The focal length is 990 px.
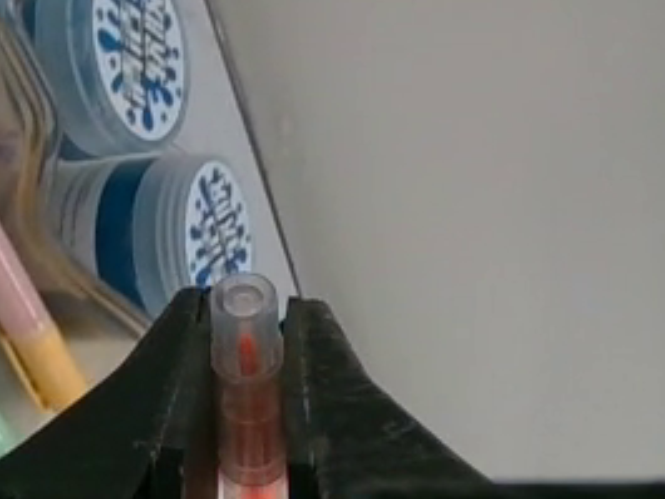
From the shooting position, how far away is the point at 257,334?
119mm

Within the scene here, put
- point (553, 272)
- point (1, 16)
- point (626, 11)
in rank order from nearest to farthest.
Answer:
1. point (1, 16)
2. point (626, 11)
3. point (553, 272)

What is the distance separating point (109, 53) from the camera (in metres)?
0.28

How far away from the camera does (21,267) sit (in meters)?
0.30

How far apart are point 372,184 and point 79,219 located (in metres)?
0.28

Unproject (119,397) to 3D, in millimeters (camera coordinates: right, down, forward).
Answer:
(-22, 15, 101)

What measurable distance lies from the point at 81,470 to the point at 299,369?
33mm

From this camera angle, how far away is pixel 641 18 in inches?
18.45

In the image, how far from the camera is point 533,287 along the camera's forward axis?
58.6cm

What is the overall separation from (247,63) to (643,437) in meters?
0.34

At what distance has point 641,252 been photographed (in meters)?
0.55

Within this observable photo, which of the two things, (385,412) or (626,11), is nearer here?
(385,412)

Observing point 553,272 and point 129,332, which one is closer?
point 129,332

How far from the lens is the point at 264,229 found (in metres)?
0.57

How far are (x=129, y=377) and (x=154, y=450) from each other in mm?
21

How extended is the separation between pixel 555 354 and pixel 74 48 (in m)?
0.42

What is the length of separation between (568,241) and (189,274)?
299 mm

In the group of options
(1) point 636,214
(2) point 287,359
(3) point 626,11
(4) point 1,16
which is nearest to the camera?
(2) point 287,359

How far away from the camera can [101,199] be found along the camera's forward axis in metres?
0.33

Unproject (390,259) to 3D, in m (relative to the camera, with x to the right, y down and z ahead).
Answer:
(0.035, 0.006, 0.605)

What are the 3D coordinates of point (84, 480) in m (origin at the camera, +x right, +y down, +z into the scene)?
(-0.020, 0.019, 0.080)

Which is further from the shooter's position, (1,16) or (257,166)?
(257,166)

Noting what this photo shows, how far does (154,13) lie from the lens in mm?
307
